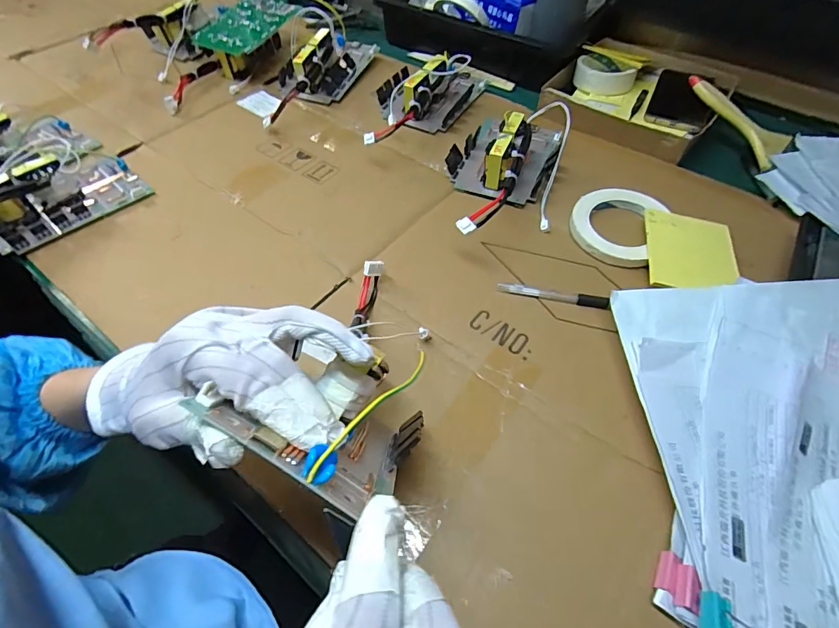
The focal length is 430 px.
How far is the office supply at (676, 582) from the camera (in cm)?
28.3
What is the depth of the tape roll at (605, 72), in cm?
64.8
